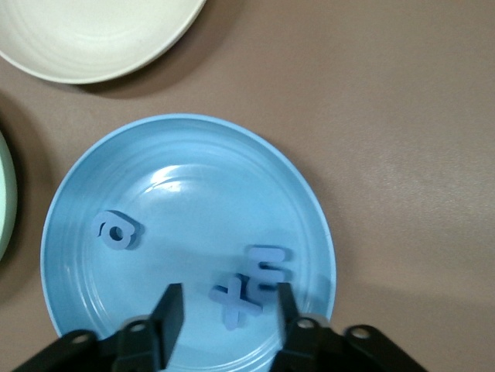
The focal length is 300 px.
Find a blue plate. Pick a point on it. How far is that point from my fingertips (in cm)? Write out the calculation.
Where the fingertips would meet: at (229, 296), depth ≈ 16.4 cm
Blue plate: at (209, 191), depth ≈ 21.0 cm
Forward = object depth - fingertip depth = 21.0 - 16.4 = 4.6 cm
Right of the fingertips ≈ -1.7 cm
Down from the fingertips ≈ -5.7 cm
Total distance = √(forward² + right² + down²) = √(4.6² + (-1.7)² + (-5.7)²) = 7.5 cm
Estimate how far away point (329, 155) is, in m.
0.202
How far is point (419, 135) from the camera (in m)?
0.193
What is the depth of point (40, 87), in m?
0.234
